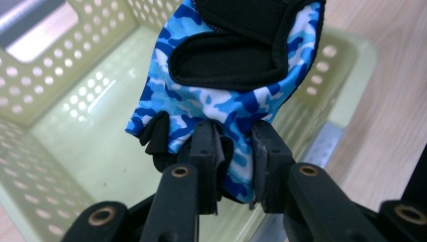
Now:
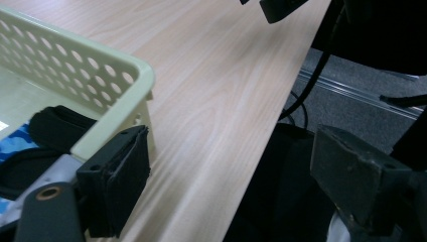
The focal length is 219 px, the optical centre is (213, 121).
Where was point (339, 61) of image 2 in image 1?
out of view
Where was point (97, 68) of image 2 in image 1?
hidden
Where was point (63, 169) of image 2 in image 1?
[332, 130]
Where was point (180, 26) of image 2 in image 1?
out of view
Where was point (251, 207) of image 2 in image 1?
hidden
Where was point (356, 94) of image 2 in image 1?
out of view
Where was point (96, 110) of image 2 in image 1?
hidden
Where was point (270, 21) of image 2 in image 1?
moved
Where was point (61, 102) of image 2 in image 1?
hidden
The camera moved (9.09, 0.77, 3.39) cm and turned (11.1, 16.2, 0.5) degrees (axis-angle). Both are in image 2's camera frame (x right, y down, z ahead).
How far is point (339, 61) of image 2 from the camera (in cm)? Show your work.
Match in image 1: out of view, so can't triangulate
Depth: about 128.1 cm
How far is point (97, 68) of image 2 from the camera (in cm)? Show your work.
Match in image 1: hidden, so can't triangulate
Depth: about 15.3 cm
